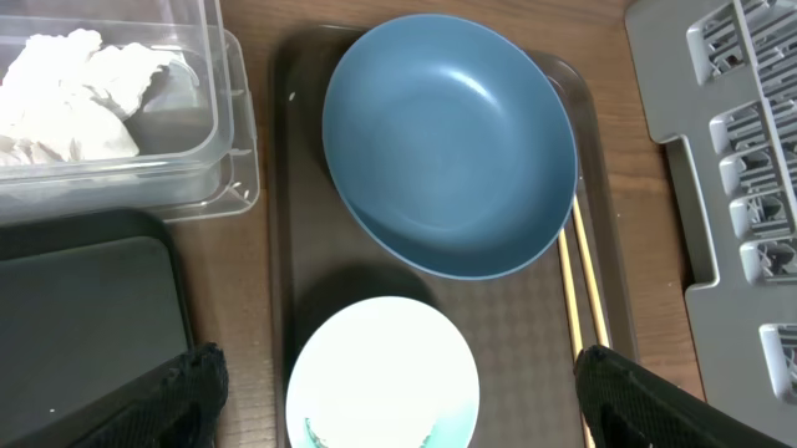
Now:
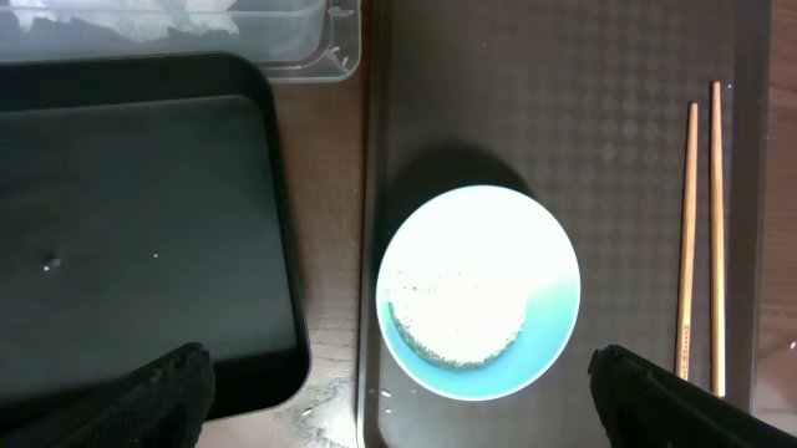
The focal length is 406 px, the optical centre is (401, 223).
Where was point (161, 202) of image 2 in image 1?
[61, 352]
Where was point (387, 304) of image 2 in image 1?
[304, 419]
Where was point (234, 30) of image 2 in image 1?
[134, 181]
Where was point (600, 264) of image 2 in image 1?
[501, 345]
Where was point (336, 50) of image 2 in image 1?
[237, 185]
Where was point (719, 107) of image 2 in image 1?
[576, 195]
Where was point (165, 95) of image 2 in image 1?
[65, 246]
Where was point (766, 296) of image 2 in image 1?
[646, 349]
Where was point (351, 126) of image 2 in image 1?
[256, 251]
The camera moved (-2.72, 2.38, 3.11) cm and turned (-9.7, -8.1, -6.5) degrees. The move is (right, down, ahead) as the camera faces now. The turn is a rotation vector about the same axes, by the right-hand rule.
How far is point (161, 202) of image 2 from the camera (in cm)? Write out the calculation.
Match in image 1: (61, 352)
Lens distortion: small
With the camera's turn undone = (61, 352) rotated by (9.7, 8.1, 6.5) degrees = (150, 240)
Shift in y = 240 - 202 = 38 px
Pixels from centre = 240 - 223 = 17 px
Depth = (focal length × move down - pixels from centre × move ahead) / shift = (406 × 2.38 - 17 × 3.11) / 38 = (966.28 - 52.87) / 38 = 913.41 / 38 = 24.0 cm
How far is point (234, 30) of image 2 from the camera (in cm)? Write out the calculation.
Match in image 1: (134, 181)
Lens distortion: small
With the camera's turn undone = (134, 181) rotated by (9.7, 8.1, 6.5) degrees = (211, 90)
Shift in y = 90 - 30 = 60 px
Pixels from centre = 90 - 223 = -133 px
Depth = (focal length × move down - pixels from centre × move ahead) / shift = (406 × 2.38 - (-133) × 3.11) / 60 = (966.28 - (-413.63)) / 60 = 1379.91 / 60 = 23.0 cm
